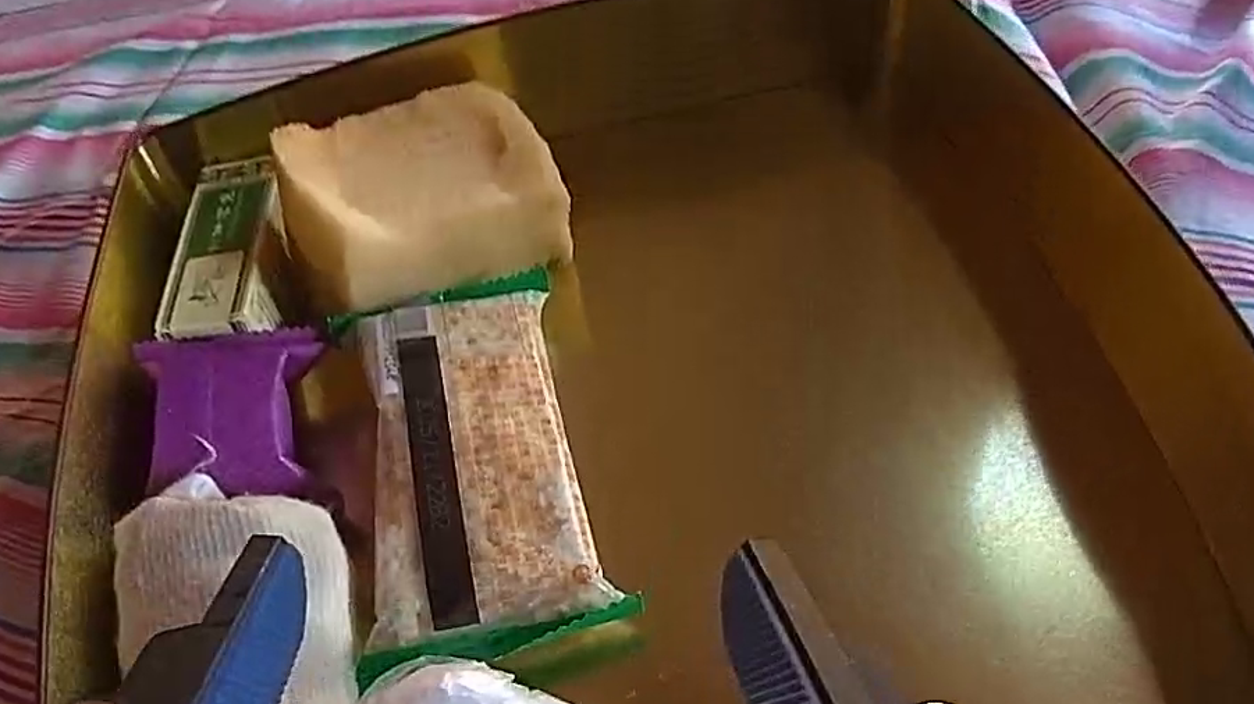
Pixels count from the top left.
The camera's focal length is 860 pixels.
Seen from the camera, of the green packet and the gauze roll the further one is the green packet.
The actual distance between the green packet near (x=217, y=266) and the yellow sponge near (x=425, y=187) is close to 67 mm.
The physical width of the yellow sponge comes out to 81 mm.
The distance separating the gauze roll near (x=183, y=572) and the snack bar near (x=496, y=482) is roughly 72 mm.
